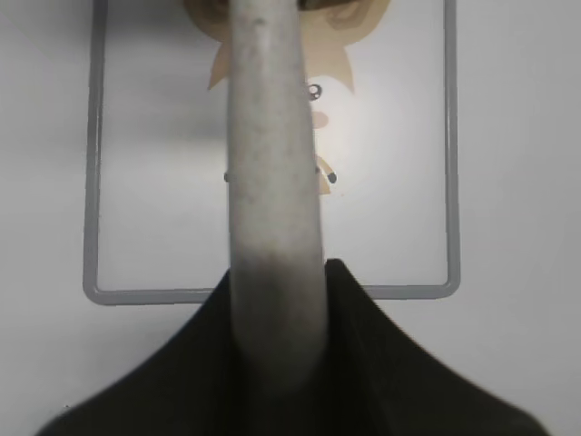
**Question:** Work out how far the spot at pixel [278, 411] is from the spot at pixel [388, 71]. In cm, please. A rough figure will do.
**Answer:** about 24 centimeters

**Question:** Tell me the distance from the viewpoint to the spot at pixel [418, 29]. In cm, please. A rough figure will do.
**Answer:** about 28 centimeters

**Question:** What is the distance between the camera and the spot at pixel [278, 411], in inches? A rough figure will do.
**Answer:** about 3 inches

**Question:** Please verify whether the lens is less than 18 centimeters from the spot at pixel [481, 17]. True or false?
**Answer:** false

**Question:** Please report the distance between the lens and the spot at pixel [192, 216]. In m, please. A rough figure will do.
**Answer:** about 0.26 meters

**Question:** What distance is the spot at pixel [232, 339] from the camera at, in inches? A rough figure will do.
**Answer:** about 3 inches

